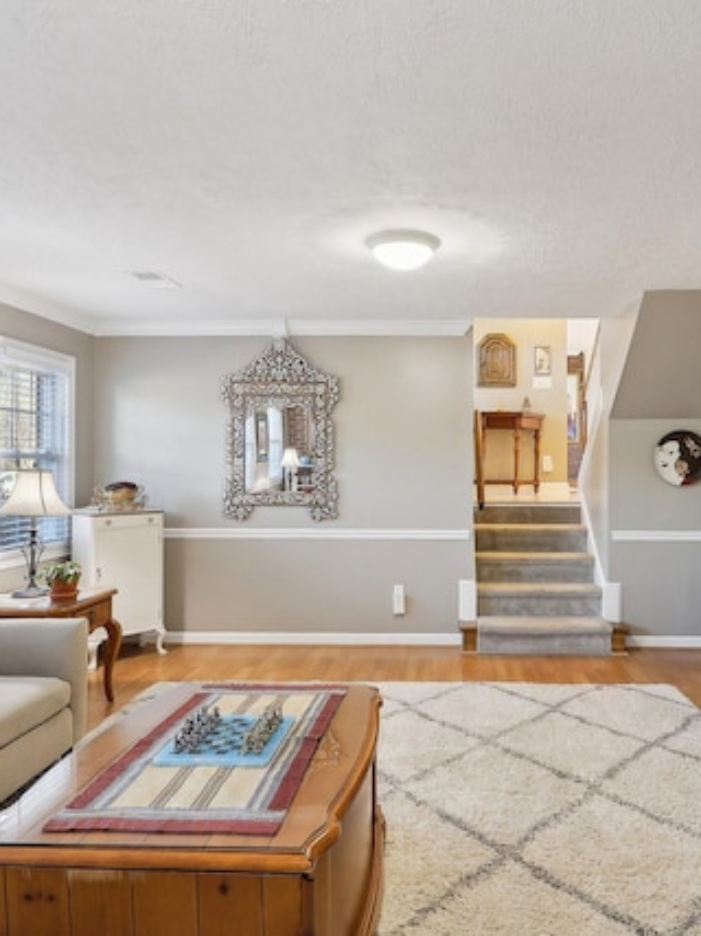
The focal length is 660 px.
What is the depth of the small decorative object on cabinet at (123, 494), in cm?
454.3
